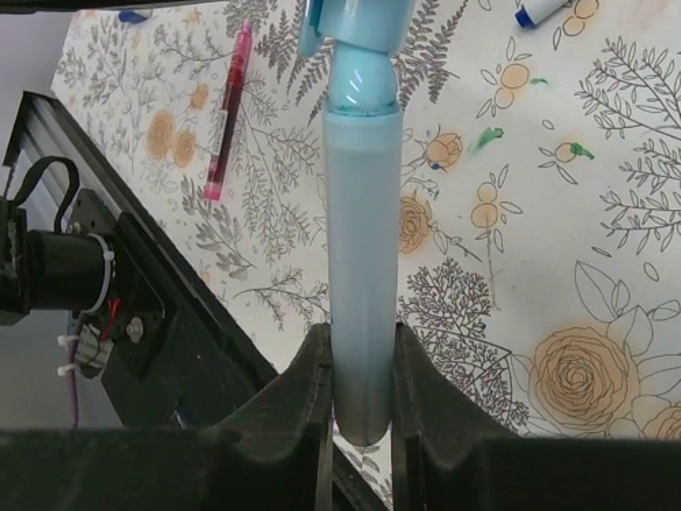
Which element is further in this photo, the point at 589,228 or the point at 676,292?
the point at 589,228

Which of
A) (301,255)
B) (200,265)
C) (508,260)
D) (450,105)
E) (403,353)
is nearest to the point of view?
(403,353)

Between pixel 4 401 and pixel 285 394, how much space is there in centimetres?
65.5

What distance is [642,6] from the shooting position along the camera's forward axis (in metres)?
0.194

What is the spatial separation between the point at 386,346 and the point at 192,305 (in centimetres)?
29.1

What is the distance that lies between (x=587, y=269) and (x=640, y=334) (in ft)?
0.099

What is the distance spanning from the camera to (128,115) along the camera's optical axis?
469 mm

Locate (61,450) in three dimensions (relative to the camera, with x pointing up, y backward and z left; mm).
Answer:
(-13, -35, 18)

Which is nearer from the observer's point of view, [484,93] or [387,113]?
[387,113]

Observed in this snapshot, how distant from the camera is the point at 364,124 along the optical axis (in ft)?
0.293

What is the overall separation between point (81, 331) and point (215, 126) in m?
0.237

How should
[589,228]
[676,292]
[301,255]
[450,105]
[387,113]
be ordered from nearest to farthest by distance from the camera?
[387,113] → [676,292] → [589,228] → [450,105] → [301,255]

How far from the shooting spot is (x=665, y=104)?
0.186 meters

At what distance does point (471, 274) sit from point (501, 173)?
0.148ft

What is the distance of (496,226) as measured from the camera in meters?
0.226

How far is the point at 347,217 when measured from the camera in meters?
0.099

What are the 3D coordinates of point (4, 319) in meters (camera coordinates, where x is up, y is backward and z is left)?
(-0.046, -0.392, 0.239)

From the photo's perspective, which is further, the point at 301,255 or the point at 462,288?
the point at 301,255

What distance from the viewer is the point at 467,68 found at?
244mm

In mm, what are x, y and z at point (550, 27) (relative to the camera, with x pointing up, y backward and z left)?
(94, -218, -87)

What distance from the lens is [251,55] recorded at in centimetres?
35.8

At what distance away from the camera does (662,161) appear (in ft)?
0.604

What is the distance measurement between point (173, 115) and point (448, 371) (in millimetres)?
299
